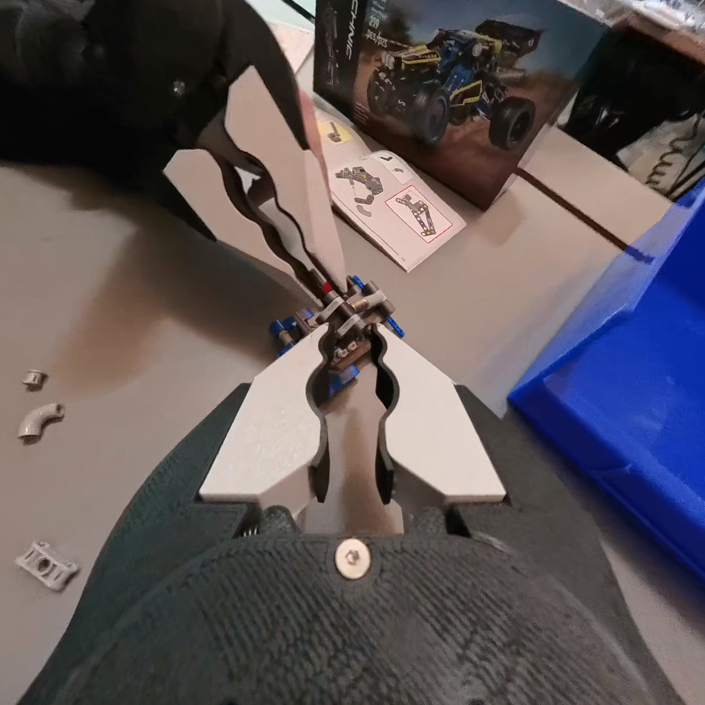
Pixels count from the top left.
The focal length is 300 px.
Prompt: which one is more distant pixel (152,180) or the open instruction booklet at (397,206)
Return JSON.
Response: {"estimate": "open instruction booklet at (397,206)"}

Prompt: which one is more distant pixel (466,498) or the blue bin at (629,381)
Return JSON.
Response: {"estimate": "blue bin at (629,381)"}

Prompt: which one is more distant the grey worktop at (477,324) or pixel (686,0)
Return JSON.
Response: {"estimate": "pixel (686,0)"}

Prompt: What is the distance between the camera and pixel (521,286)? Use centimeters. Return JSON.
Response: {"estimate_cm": 27.7}

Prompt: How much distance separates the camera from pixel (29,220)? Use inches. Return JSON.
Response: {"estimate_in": 8.4}

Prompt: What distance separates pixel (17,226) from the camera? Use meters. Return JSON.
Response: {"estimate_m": 0.208}

